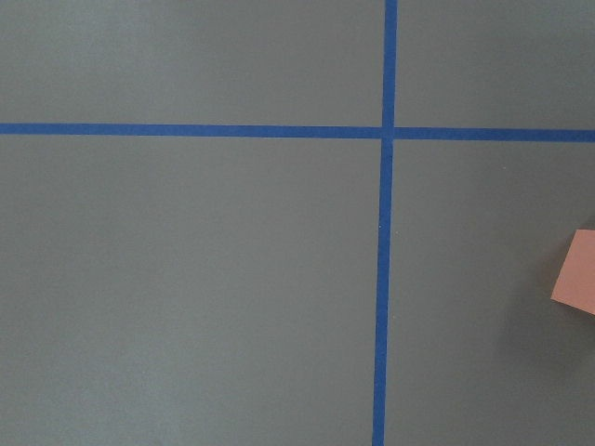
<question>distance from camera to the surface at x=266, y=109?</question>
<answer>about 14.5 inches</answer>
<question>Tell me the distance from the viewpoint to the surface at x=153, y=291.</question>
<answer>about 15.1 inches</answer>
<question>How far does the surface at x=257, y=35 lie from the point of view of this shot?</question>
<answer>about 14.4 inches</answer>
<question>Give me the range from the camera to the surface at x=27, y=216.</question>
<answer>about 15.4 inches</answer>
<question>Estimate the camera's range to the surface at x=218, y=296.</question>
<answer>about 14.9 inches</answer>
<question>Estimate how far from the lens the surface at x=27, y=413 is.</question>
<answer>about 15.7 inches</answer>
